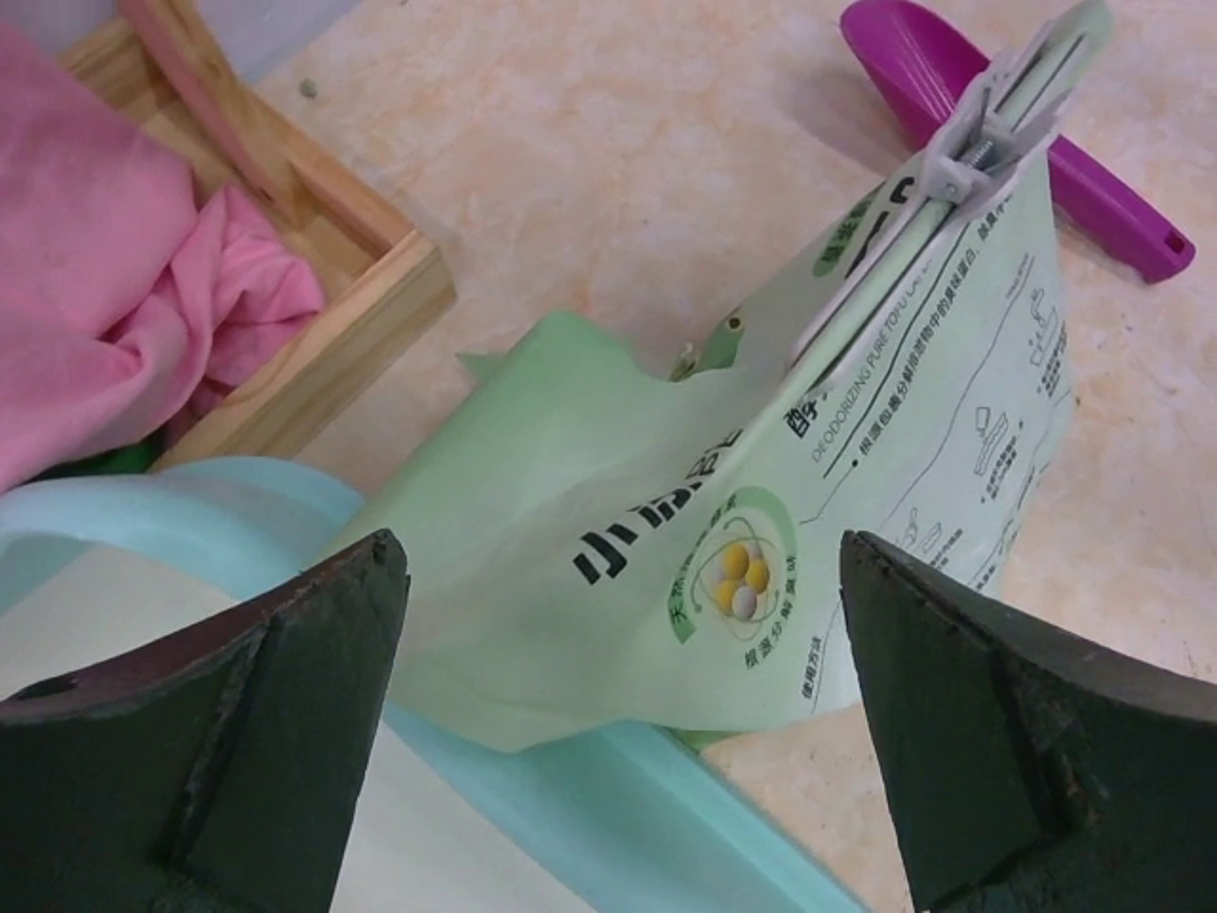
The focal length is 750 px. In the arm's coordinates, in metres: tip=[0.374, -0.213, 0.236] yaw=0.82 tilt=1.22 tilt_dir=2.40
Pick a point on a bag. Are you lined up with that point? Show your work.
Bag: at (618, 531)
Going straight down, the gripper lands at: (626, 566)
Error right in the picture ≈ -0.001 m
Error up in the picture ≈ 0.007 m
Picture right, in the arm's axes = (cos(yaw), sin(yaw)) = (cos(0.82), sin(0.82)) = (0.682, 0.731)
Picture up, in the arm's axes = (-sin(yaw), cos(yaw)) = (-0.731, 0.682)
Move = error right × picture right + error up × picture up = -0.001 × (0.682, 0.731) + 0.007 × (-0.731, 0.682) = (-0.006, 0.004) m
New position = tip + move = (0.374, -0.213) + (-0.006, 0.004) = (0.368, -0.209) m
Length of the move = √((-0.006)² + 0.004²) = 0.007 m
Lined up (within 0.02 m)? 0.007 < 0.02, so yes
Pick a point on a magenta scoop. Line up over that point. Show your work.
Magenta scoop: at (919, 61)
Going straight down, the gripper lands at: (626, 566)
Error right in the picture ≈ 0.157 m
Error up in the picture ≈ 0.313 m
Picture right, in the arm's axes = (cos(yaw), sin(yaw)) = (cos(0.82), sin(0.82)) = (0.682, 0.731)
Picture up, in the arm's axes = (-sin(yaw), cos(yaw)) = (-0.731, 0.682)
Move = error right × picture right + error up × picture up = 0.157 × (0.682, 0.731) + 0.313 × (-0.731, 0.682) = (-0.122, 0.328) m
New position = tip + move = (0.374, -0.213) + (-0.122, 0.328) = (0.252, 0.115) m
Length of the move = √((-0.122)² + 0.328²) = 0.350 m
Lined up already (within 0.02 m)? 0.350 ≥ 0.02, so no
